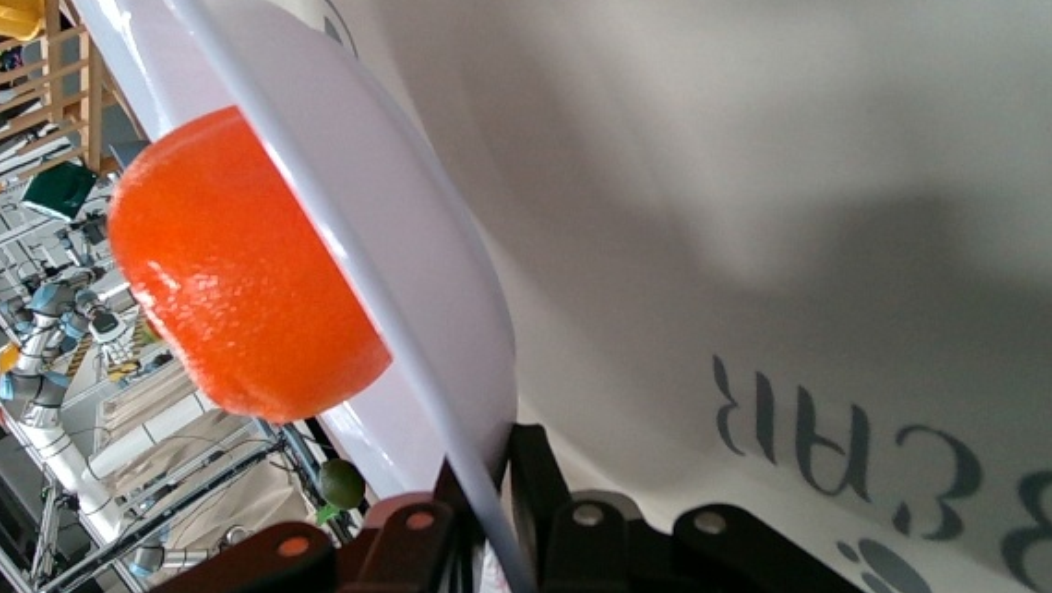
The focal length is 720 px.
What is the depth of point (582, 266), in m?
0.181
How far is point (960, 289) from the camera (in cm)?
9.8
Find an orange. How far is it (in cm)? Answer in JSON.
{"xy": [224, 259], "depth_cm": 14.2}
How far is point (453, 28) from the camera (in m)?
0.172
